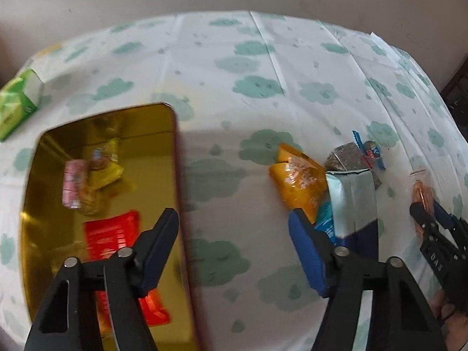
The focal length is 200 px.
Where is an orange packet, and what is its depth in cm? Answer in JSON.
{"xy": [297, 179], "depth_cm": 16.4}
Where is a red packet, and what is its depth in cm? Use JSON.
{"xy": [111, 232], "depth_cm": 14.8}
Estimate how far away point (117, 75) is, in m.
0.263
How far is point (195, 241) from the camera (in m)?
0.166
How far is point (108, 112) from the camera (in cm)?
16.4
